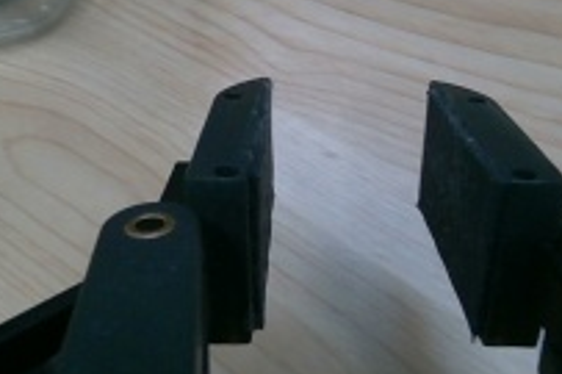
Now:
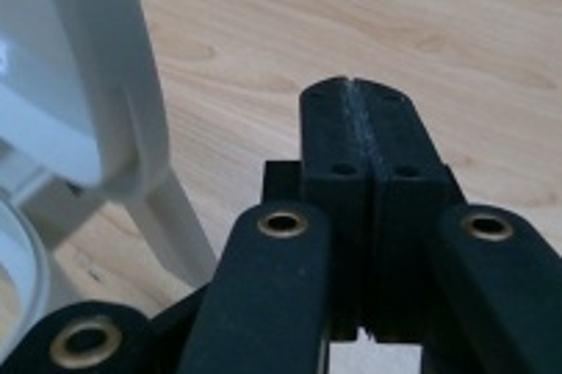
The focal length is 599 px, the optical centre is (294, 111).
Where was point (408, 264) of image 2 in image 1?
on the gripper
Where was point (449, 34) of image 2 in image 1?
out of view
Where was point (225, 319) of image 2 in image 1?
on the gripper
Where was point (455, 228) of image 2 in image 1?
on the gripper
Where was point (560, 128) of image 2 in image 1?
out of view
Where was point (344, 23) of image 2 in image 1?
out of view
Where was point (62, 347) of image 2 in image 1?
on the gripper
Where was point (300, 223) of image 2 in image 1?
on the gripper
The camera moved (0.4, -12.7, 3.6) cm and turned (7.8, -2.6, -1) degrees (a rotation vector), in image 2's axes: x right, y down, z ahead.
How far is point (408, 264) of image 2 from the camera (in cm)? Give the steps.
In image 1: it moves with the camera, so can't triangulate
Depth ≈ 7.9 cm
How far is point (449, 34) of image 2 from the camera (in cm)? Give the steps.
In image 1: out of view, so can't triangulate
Depth ≈ 28.8 cm
